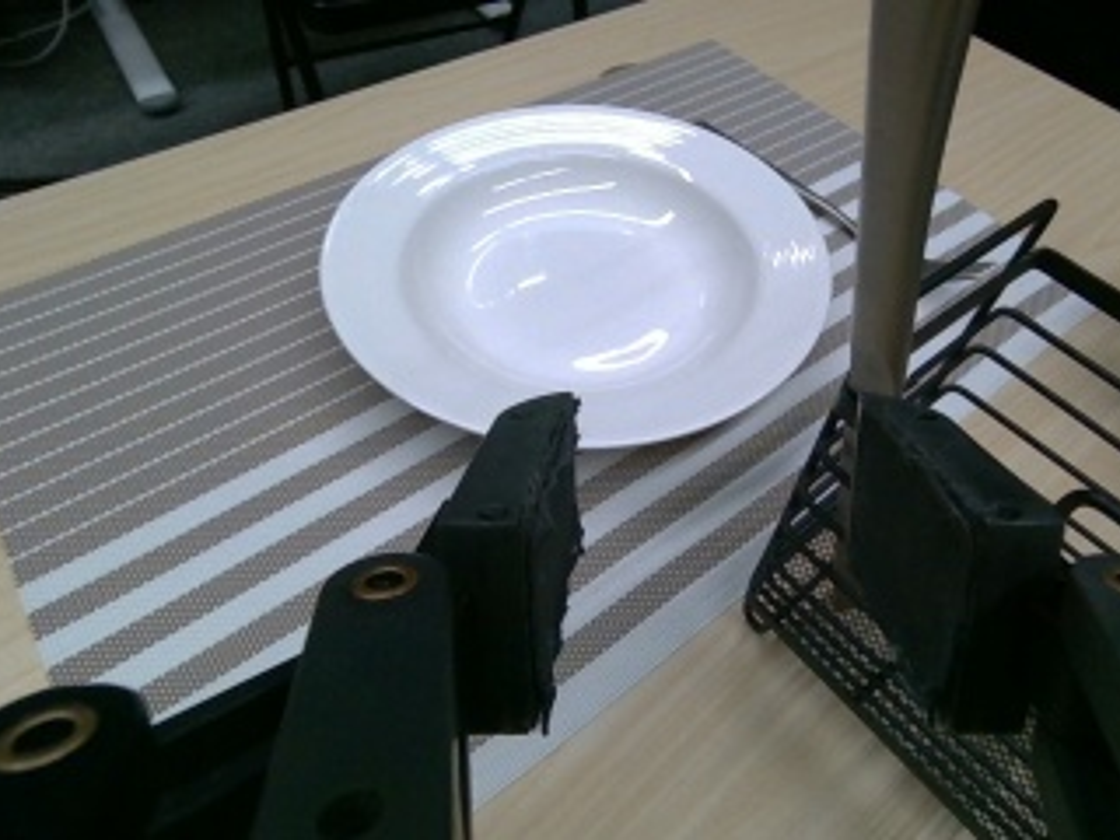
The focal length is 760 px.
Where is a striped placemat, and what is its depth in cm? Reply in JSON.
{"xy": [208, 463], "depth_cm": 28.2}
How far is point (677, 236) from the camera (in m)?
0.365
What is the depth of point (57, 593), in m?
0.249
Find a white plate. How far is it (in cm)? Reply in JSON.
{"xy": [575, 253], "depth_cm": 35.6}
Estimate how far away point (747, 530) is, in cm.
28.4
